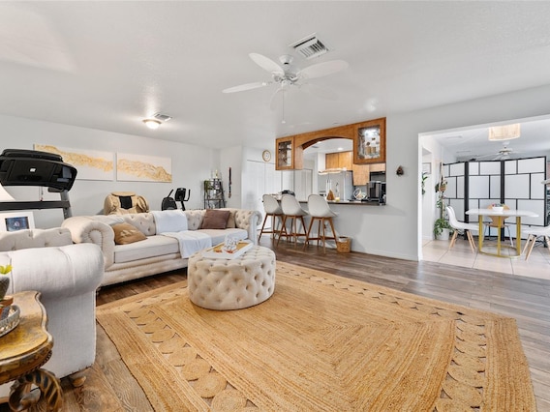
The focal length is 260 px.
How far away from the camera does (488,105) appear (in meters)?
3.53

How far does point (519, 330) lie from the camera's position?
2008 millimetres

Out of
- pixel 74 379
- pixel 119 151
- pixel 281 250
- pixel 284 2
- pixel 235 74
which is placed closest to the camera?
pixel 74 379

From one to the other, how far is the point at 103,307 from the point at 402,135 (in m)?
4.67

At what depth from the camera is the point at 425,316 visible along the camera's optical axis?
2224 millimetres

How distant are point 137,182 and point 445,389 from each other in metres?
6.78

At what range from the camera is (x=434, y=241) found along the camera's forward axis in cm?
590

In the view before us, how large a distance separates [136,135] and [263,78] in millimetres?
4570

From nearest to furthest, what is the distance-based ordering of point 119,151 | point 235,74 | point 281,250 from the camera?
point 235,74 → point 281,250 → point 119,151

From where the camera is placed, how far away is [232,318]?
2.19m

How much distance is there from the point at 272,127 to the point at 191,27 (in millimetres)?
3266

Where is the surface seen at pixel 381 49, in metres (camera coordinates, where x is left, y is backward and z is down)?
(-1.00, -2.43, -1.46)

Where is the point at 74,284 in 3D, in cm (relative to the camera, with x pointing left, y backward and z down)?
(102, -134, 40)

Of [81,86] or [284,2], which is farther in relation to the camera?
[81,86]

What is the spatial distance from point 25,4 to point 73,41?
0.44 meters

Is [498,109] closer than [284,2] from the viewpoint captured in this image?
No

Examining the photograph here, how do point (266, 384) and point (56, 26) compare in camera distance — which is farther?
point (56, 26)

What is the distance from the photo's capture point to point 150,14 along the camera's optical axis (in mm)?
1995

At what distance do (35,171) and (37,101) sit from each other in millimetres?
2373

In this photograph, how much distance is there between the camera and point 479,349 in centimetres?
175

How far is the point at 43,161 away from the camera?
2453 millimetres

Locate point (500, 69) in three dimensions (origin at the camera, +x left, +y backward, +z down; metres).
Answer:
(-2.39, -2.76, -1.46)

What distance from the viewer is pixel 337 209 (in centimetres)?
520
